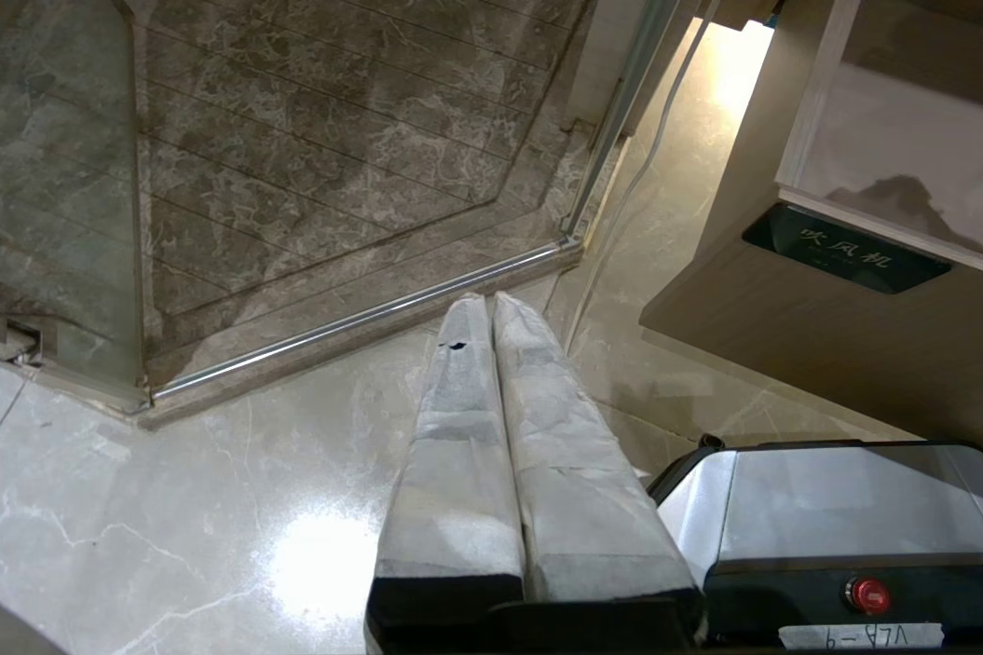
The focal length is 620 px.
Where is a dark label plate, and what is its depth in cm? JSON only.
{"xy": [845, 252], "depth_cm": 33.1}
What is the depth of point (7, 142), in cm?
50.0
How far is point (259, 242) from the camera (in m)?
0.760
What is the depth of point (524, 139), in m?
0.809
